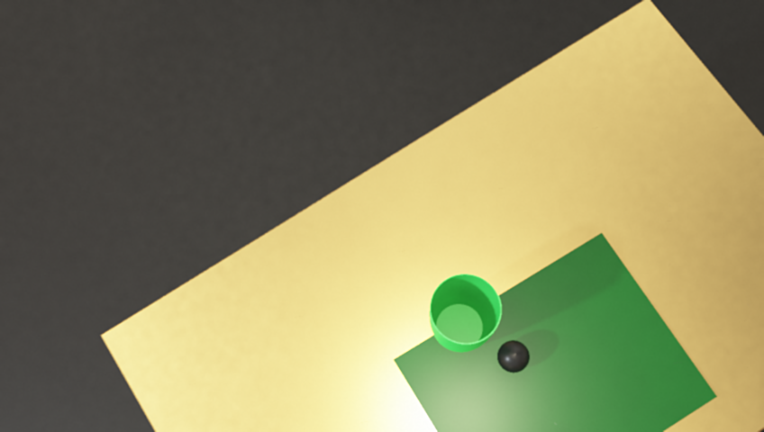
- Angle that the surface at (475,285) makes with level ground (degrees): 88 deg
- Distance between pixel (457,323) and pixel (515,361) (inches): 3.7 in
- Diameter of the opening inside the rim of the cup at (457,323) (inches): 3.2 in
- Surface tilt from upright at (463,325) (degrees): 90 deg
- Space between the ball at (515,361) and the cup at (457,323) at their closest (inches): 0.9 in
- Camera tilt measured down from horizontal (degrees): 73 deg
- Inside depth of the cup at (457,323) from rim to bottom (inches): 4.7 in
